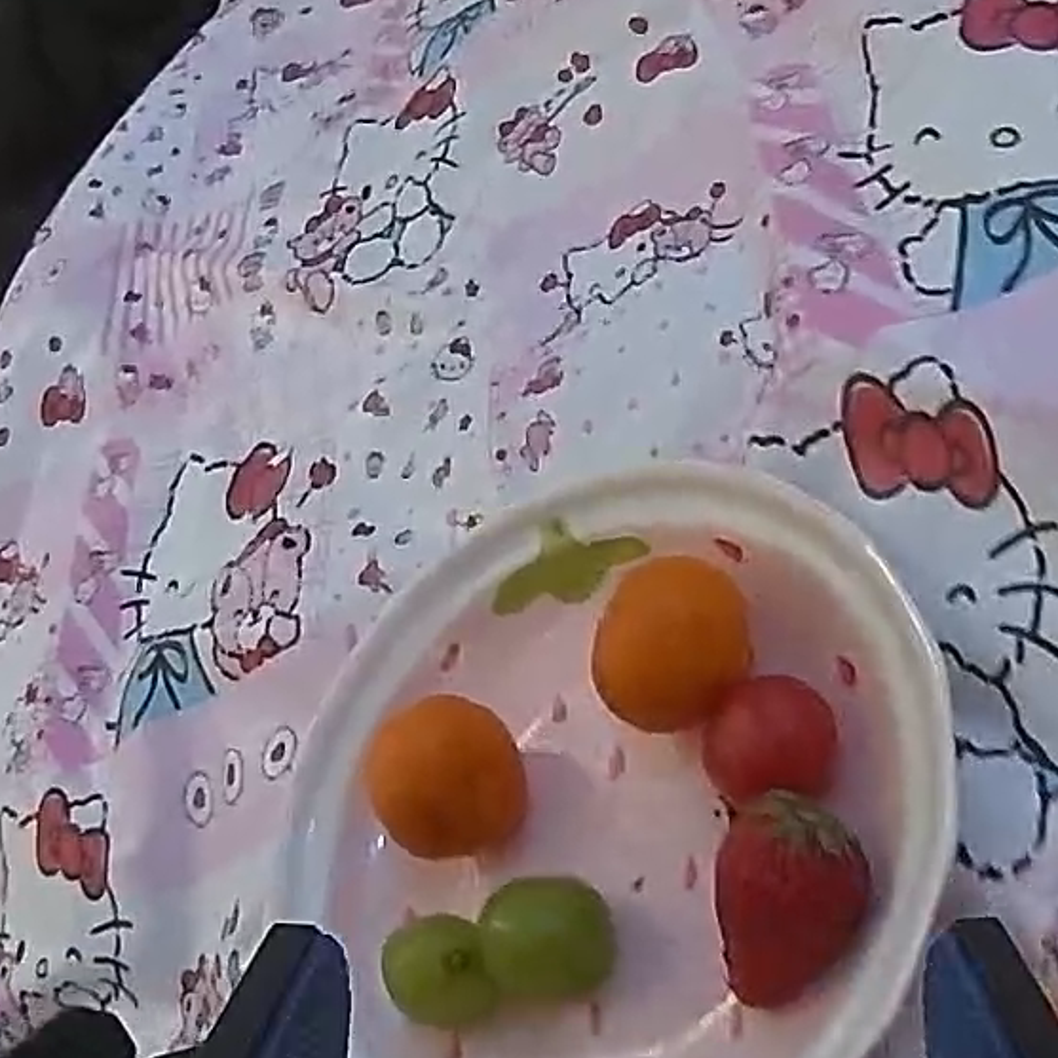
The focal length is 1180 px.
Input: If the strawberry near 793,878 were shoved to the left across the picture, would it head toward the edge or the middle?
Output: The middle.
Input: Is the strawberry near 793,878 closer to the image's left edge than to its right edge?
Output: No.
